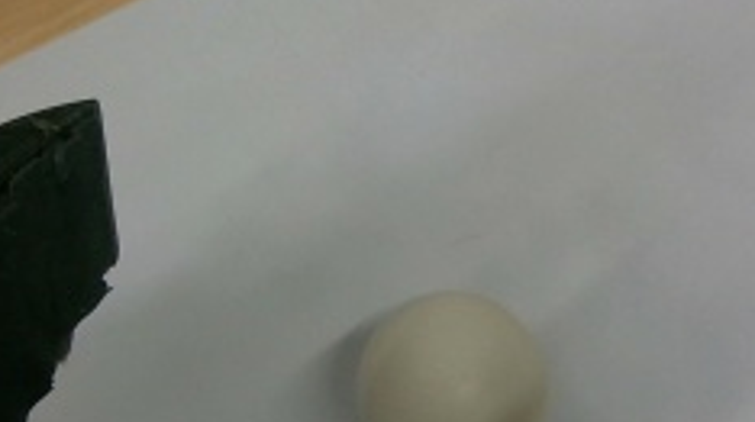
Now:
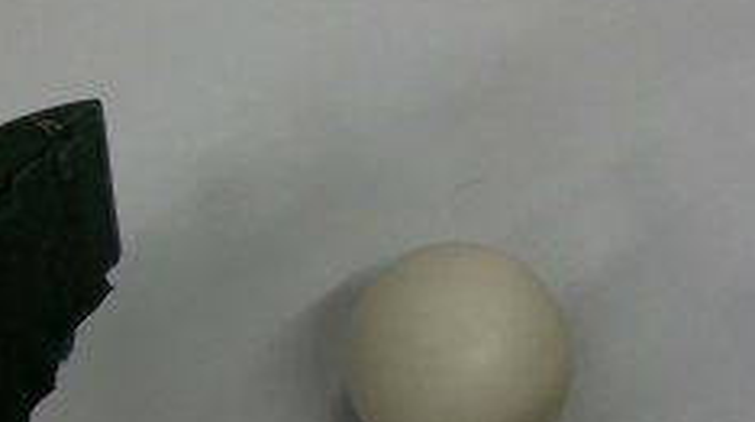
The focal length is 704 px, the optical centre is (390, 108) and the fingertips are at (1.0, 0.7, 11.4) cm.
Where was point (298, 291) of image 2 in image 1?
[312, 337]
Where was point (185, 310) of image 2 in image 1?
[204, 354]
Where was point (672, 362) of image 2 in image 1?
[648, 381]
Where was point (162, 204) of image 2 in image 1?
[181, 259]
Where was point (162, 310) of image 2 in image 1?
[183, 356]
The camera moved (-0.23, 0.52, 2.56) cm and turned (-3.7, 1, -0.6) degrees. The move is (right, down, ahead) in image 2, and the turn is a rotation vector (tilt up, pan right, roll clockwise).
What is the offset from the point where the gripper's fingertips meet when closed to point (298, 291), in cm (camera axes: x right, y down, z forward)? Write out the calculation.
In image 1: (312, 337)
Lens distortion: small
With the camera's turn undone = (312, 337) rotated by (3.7, -1, 0.6) degrees = (299, 287)
Shift in y = 287 - 291 = -4 px, too small to triangulate
Estimated depth ≈ 15.1 cm
Right of the camera = (x - centre x) * depth / focal length = (298 - 390) * 15.1 / 704 = -2.0 cm
Down from the camera = (y - centre y) * depth / focal length = (291 - 108) * 15.1 / 704 = 3.9 cm
Offset = (right, down, depth) - fingertips = (-2.0, 3.9, 15.1) - (1.0, 0.7, 11.4) = (-3.0, 3.2, 3.7) cm
Between the fingers? no
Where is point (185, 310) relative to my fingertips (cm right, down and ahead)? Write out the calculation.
In image 1: (204, 354)
Lens distortion: small
With the camera's turn undone = (204, 354) rotated by (3.7, -1, 0.6) degrees = (192, 303)
Shift in x = 192 - 185 = 7 px, too small to triangulate
Estimated depth ≈ 14.9 cm
Right of the camera = (x - centre x) * depth / focal length = (185 - 390) * 14.9 / 704 = -4.3 cm
Down from the camera = (y - centre y) * depth / focal length = (310 - 108) * 14.9 / 704 = 4.3 cm
Offset = (right, down, depth) - fingertips = (-4.3, 4.3, 14.9) - (1.0, 0.7, 11.4) = (-5.3, 3.6, 3.5) cm
Between the fingers? no
